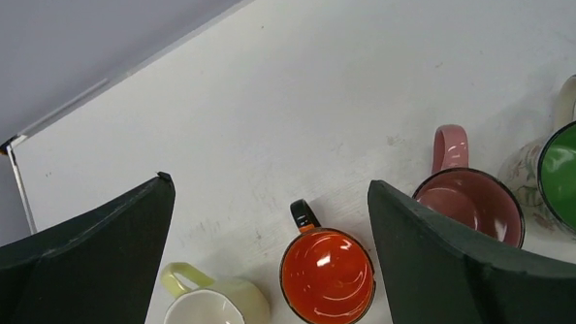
1. Which way in the image, up or down, should the robot move the pink mug to put it at the handle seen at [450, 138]?
up
2. is the handle left of your jaws?
no
3. Determine whether a 8.6 cm forward translation of the gripper moves the fingertips beyond the point level with the handle.
no
4. Which side should the gripper move toward to increase its distance from the pink mug?
left
